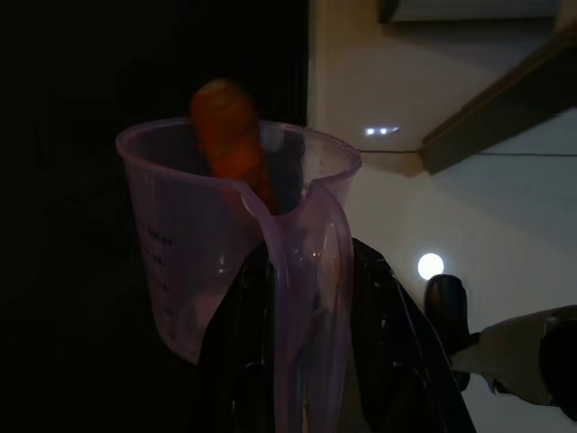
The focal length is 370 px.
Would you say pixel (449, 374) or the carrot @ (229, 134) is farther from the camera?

the carrot @ (229, 134)

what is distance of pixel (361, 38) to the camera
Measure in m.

approx. 0.845m

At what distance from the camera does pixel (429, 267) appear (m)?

approx. 0.727m

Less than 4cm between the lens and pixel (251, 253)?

nope

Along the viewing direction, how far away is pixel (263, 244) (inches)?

approx. 3.9in

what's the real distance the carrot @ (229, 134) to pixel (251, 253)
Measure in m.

approx. 0.053m

